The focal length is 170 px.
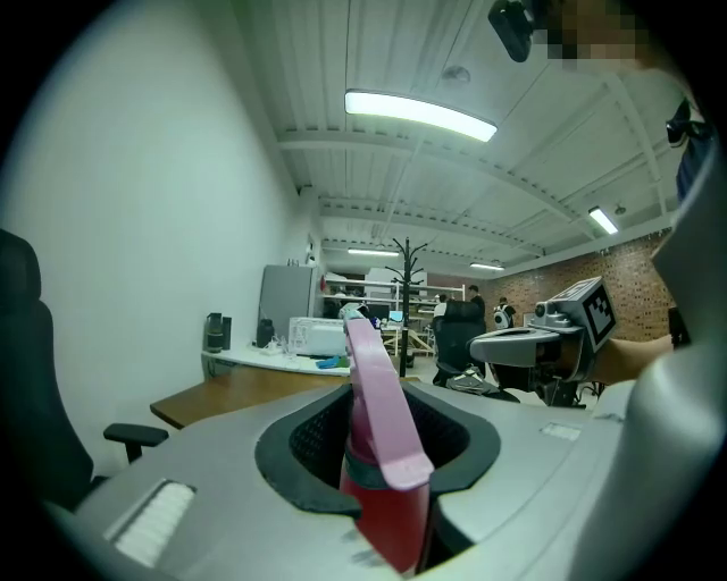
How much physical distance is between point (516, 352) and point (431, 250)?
4548 millimetres

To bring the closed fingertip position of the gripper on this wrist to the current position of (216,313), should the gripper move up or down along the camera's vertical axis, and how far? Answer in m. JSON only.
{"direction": "down", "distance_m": 0.085}

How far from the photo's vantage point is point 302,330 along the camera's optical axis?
41.81 inches

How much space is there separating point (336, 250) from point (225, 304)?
11.574 feet

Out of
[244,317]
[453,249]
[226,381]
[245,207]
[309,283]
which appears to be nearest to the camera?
[226,381]

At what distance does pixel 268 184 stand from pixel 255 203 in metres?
0.31

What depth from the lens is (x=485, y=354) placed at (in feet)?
0.53

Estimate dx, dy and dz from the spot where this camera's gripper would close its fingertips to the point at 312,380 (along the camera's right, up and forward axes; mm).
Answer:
(-264, -376, 633)

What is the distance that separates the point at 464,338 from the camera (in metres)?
1.25

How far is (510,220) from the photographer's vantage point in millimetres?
2432

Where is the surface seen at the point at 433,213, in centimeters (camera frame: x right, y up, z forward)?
(117.9, 136.9, 275.4)

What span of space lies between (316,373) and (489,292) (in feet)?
18.22

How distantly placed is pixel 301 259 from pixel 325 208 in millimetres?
1268

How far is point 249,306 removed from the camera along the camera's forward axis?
133.5 centimetres

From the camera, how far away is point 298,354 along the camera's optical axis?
1.05m

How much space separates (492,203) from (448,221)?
883mm

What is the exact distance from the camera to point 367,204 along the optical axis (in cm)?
269.8

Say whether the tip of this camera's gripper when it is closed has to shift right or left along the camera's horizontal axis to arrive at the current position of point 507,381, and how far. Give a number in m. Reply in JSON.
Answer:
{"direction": "right", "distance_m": 0.181}

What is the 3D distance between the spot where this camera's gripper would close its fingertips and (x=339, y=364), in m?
0.90

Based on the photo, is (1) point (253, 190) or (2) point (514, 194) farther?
(2) point (514, 194)

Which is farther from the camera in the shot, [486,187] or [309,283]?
[486,187]

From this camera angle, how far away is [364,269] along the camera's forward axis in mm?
4454

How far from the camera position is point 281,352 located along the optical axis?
103.9 centimetres

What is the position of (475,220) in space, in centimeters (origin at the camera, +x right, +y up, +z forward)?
(199.9, 130.0, 270.2)

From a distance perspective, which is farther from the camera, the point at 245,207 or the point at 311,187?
the point at 311,187

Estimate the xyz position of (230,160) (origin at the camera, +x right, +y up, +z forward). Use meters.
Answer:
(-0.919, 0.884, 0.797)

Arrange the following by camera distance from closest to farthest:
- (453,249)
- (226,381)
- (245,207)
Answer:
(226,381) → (245,207) → (453,249)
